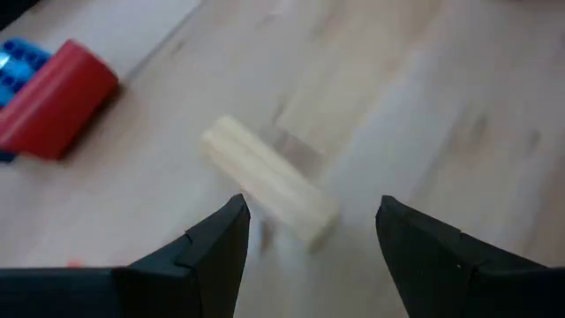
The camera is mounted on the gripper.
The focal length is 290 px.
Prompt: I need the length of the tan bar-shaped block at column 268, row 181.
a. 8 centimeters
b. 2 centimeters
c. 16 centimeters
d. 4 centimeters
Response: a.

Prompt: So how far away from us is the tan bar-shaped block at column 268, row 181 in this picture?
a. 14 centimeters
b. 7 centimeters
c. 2 centimeters
d. 4 centimeters
Response: a.

Prompt: depth of the red block at column 56, row 99
a. 27 centimeters
b. 14 centimeters
Response: b.

